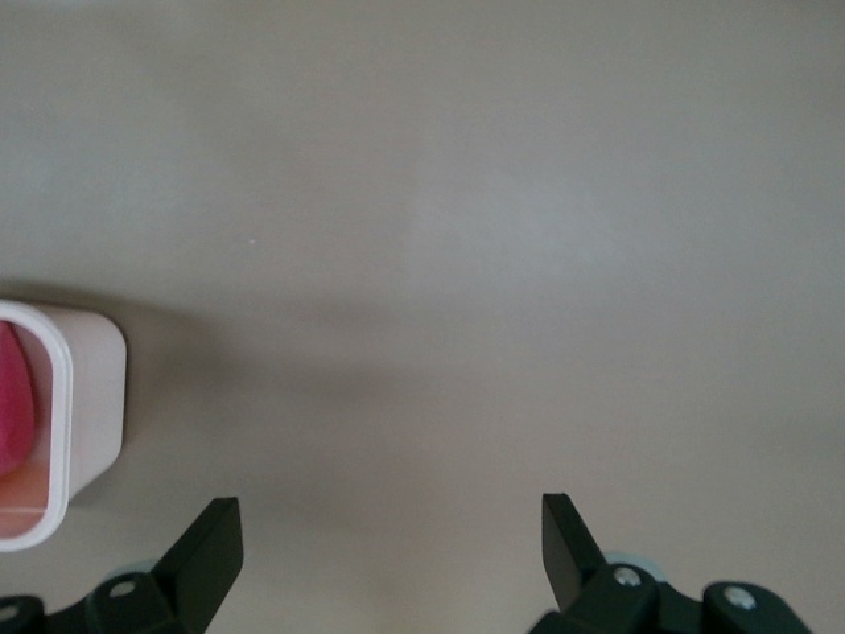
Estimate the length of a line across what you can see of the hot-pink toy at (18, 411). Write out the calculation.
Physical size ≈ 13.8 cm
Endpoints: (18, 340), (18, 468)
Apparent size = 468 − 340 = 128 px
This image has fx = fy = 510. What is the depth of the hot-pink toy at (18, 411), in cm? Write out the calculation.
Depth = focal length × physical size ÷ apparent size = 510 × 13.8 ÷ 128 = 55.0 cm
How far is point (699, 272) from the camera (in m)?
0.567
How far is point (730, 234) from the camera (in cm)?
56.0
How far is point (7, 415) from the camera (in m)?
0.519
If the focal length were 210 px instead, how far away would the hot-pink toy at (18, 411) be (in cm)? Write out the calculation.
Depth = focal length × physical size ÷ apparent size = 210 × 13.8 ÷ 128 = 22.6 cm
